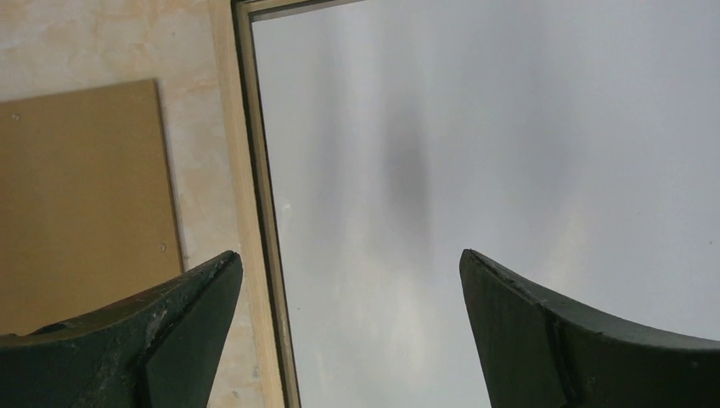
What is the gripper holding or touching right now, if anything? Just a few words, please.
Nothing, it looks empty.
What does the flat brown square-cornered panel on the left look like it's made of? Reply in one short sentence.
It looks like it's made of brown fiberboard or a similar wood-based board.
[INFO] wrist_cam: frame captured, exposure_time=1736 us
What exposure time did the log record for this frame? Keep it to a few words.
1736 us
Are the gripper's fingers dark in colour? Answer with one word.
Yes
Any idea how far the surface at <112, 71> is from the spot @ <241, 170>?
About 129mm
